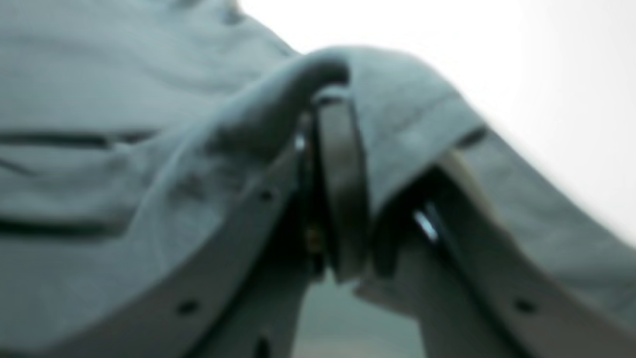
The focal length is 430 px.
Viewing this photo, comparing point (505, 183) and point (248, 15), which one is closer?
point (505, 183)

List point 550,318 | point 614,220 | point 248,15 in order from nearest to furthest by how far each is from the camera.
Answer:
1. point 550,318
2. point 614,220
3. point 248,15

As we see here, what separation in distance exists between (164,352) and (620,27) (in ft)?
1.062

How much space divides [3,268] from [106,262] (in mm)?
76

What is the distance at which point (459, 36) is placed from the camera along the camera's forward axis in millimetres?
286

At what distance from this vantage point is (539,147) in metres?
0.246

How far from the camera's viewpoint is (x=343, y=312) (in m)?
0.246

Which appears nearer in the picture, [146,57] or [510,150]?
[510,150]

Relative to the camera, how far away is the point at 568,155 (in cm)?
24.0

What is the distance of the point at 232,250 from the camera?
0.232 feet

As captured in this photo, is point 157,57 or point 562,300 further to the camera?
point 157,57

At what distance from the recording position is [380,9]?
30.9 cm

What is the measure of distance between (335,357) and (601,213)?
6.66 inches

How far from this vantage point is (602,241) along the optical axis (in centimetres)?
21.9

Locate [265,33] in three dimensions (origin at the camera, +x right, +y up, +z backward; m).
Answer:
(-0.039, 0.111, -0.326)

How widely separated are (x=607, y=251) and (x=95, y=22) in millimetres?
419

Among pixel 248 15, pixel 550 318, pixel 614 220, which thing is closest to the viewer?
pixel 550 318

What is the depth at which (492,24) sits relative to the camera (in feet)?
0.928

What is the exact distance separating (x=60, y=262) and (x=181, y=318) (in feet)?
0.914

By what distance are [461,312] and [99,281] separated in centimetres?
26.5

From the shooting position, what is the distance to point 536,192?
0.238 meters

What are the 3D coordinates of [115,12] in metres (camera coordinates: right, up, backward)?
(-0.172, 0.142, -0.376)

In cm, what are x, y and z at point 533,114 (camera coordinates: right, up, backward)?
(13.6, 4.0, -25.4)
